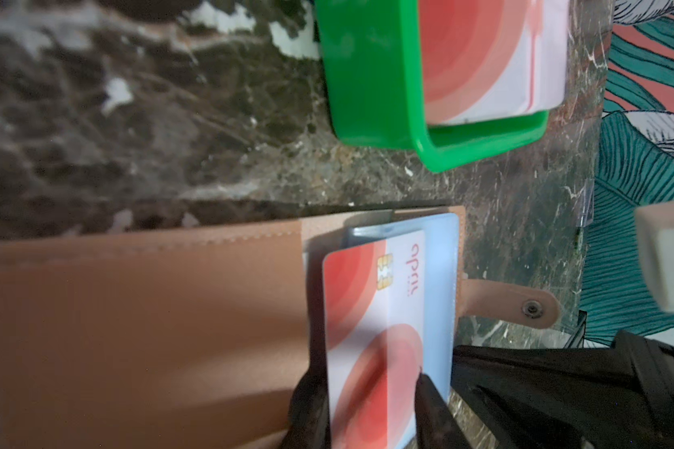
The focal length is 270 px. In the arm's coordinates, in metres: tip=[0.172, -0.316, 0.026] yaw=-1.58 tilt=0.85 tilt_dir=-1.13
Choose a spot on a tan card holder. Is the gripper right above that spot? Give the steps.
Tan card holder: at (157, 335)
Going straight down, the gripper lands at: (365, 385)
Error right in the image ≈ -0.055 m
Error up in the image ≈ 0.033 m
Image right, in the arm's axes = (cos(yaw), sin(yaw)) = (cos(-1.58), sin(-1.58)) = (-0.009, -1.000)
Image up, in the arm's axes = (-sin(yaw), cos(yaw)) = (1.000, -0.009)
Move = error right · image right + error up · image up = -0.055 · (-0.009, -1.000) + 0.033 · (1.000, -0.009) = (0.033, 0.055) m
New position = tip + move = (0.172, -0.316) + (0.033, 0.055) = (0.205, -0.261) m
Distance to move = √(0.033² + 0.055²) = 0.064 m
Lined up (within 0.02 m)? 0.064 ≥ 0.02, so no
